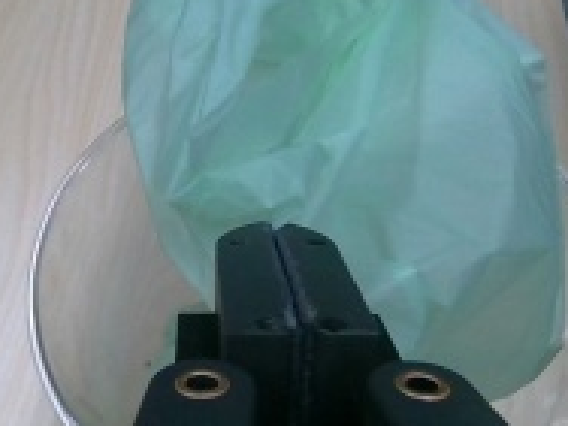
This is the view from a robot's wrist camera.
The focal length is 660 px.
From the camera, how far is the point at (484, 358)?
16.9 centimeters.
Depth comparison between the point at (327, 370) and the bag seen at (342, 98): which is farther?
The bag seen at (342, 98).
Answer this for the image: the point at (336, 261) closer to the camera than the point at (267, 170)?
Yes.
